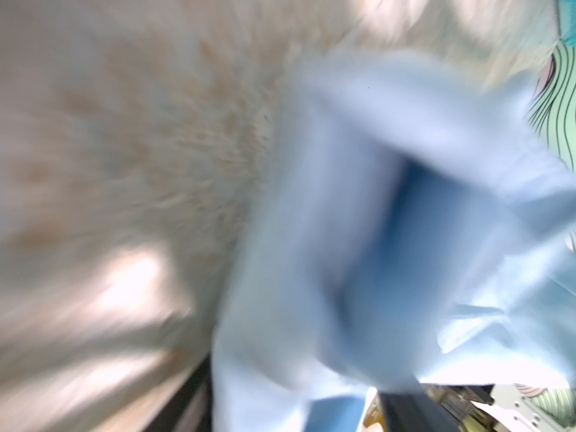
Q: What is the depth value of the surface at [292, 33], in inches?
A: about 2.6 in
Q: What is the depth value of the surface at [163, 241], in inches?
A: about 2.6 in
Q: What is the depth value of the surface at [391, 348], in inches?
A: about 3.7 in
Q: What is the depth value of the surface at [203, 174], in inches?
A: about 2.6 in
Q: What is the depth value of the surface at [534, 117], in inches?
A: about 20.3 in
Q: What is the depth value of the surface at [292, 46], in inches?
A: about 2.6 in
